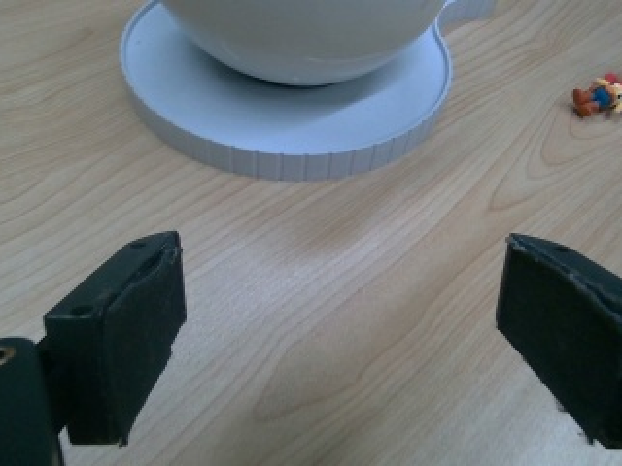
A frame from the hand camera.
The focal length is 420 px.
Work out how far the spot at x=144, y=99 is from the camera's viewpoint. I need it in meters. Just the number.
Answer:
0.18
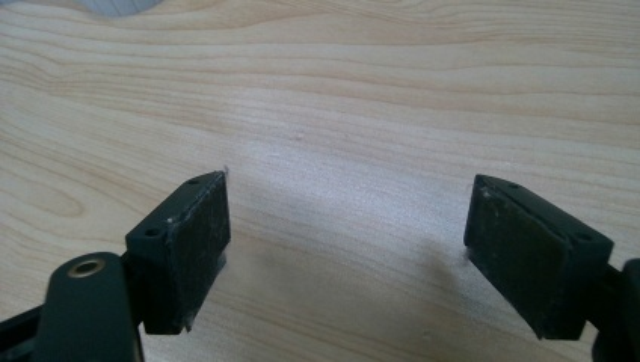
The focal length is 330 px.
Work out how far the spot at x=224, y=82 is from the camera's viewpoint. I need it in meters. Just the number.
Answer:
0.15
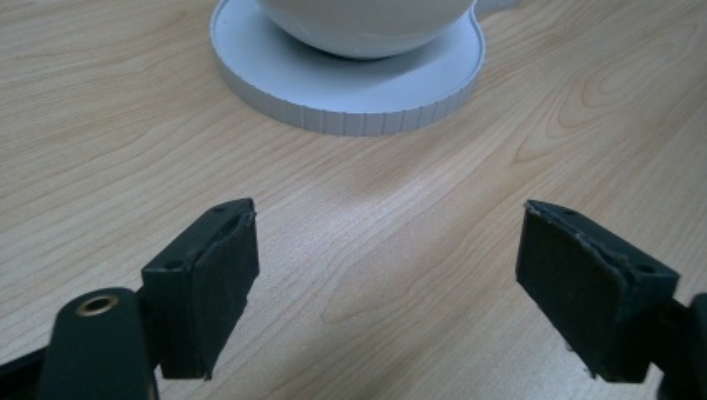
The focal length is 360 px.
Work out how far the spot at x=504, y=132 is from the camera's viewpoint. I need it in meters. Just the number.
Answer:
0.20
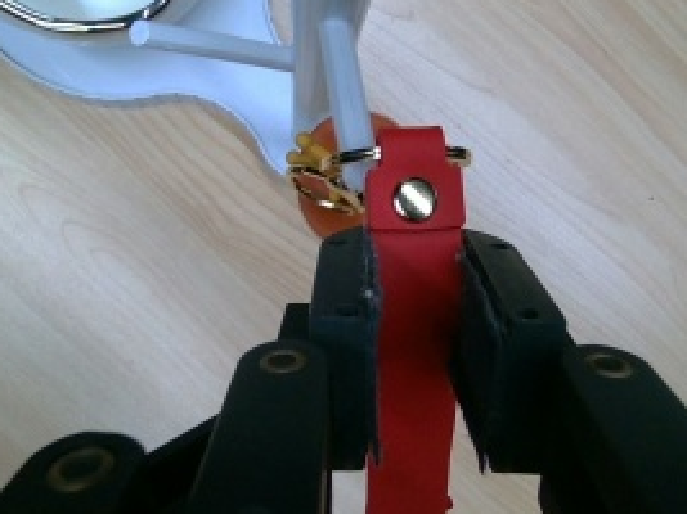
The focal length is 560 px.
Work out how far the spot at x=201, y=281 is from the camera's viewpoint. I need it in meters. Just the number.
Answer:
0.32
